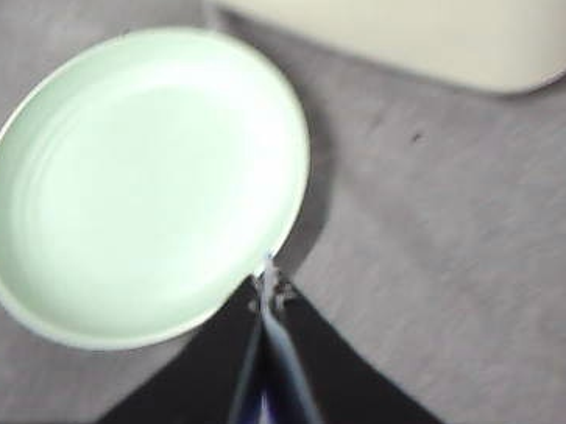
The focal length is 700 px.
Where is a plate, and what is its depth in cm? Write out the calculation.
Location: (141, 186)
Opposite edges: (12, 314), (266, 59)
Apparent size = √((266 - 12)² + (314 - 59)²) = 360 px
Actual size ≈ 19.9 cm
Distance from the camera = focal length · actual size / apparent size = 700 · 19.9 / 360 = 38.7 cm
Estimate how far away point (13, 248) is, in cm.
40.4
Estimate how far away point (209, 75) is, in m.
0.434
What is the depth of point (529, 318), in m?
0.341
